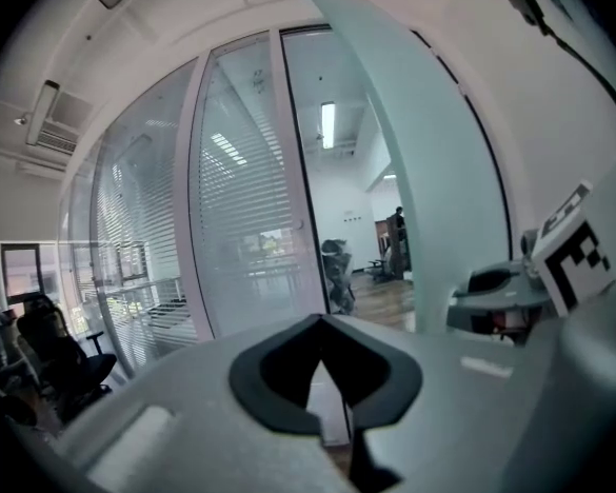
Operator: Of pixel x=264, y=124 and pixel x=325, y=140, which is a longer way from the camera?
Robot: pixel x=325, y=140
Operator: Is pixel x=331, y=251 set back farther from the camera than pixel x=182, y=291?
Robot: Yes.
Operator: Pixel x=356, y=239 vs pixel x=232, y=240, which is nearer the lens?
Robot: pixel x=232, y=240
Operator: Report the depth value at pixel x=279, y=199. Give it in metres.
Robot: 0.455
